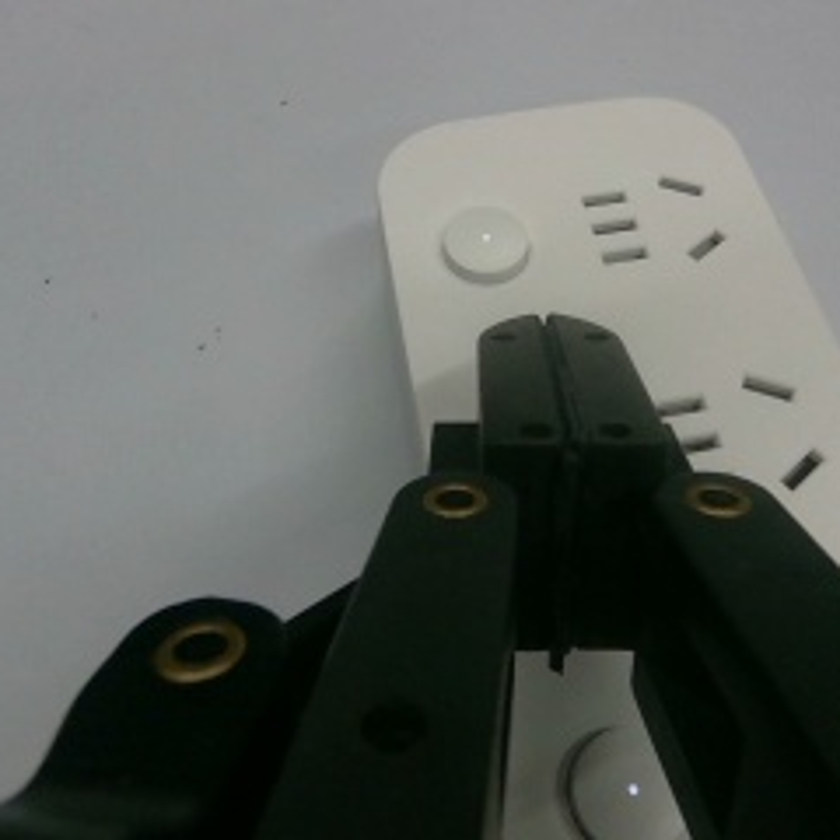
Query: Starting from the centre of the picture, which direction leads toward the power strip, left or right?
Result: right
Query: To centre the power strip in the next shot, should the wrist yaw left or right?
Result: right
